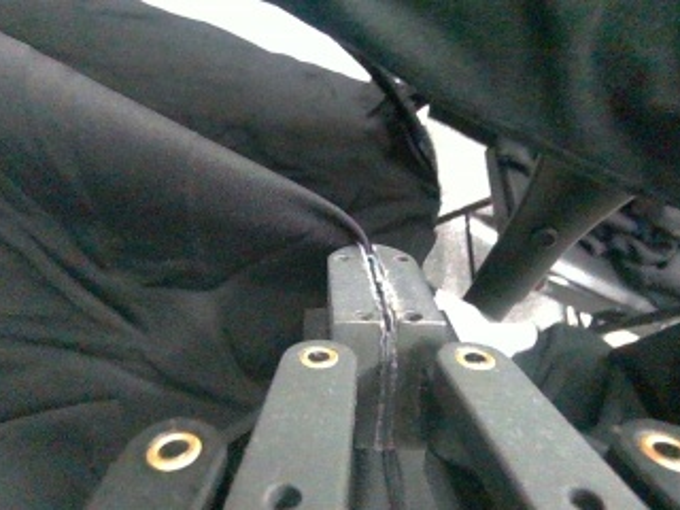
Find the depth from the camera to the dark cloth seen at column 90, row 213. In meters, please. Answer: 0.184 m
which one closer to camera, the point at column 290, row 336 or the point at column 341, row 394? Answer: The point at column 341, row 394
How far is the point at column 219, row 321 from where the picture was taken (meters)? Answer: 0.195 m
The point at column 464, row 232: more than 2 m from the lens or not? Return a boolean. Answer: False
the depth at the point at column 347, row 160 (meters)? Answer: 0.283 m
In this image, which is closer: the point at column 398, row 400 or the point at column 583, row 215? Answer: The point at column 398, row 400
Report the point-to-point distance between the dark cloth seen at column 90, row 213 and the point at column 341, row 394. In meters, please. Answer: 0.162 m
